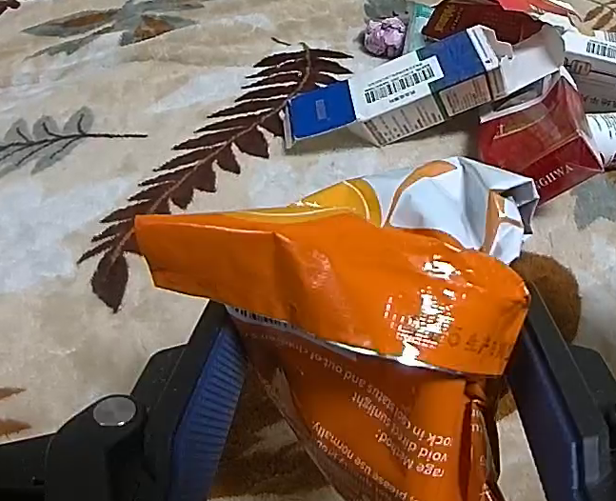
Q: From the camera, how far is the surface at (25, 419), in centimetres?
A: 18.7cm
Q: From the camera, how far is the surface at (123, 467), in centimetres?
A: 7.7cm
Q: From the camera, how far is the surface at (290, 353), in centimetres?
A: 10.5cm
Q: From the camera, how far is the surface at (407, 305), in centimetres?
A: 8.4cm
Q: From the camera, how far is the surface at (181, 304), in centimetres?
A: 22.9cm
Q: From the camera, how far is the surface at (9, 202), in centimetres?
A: 27.3cm
